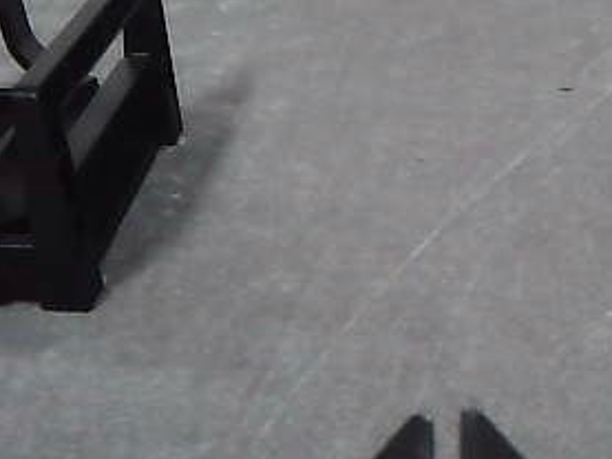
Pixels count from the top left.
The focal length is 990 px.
How far into the scene is the spot at (224, 323), counting from the camera, in cm? Reply in plain English.

Approximately 32.3 cm.

Depth to the spot at (202, 316), please. In cm, please. Reply in plain English.

Maybe 32.7 cm.

How far away from the viewer does the spot at (149, 276) sit, in cm? Reply in plain English.

It's about 34.6 cm away.

Between the spot at (224, 323) and the spot at (202, 316), what's the distance, in cm? Reply in plain English.

approx 0.8 cm

what depth is the spot at (65, 142) at
In cm, please. Reply in plain English.

About 31.2 cm from the camera.

Where along the depth axis is the spot at (160, 424), counting from the camera, in cm? Reply in plain English.

The camera is 28.9 cm from the spot at (160, 424).

I want to know how far the spot at (281, 396) is from the spot at (149, 276). In cm, please. Reply in plain English.

My estimate is 7.6 cm.

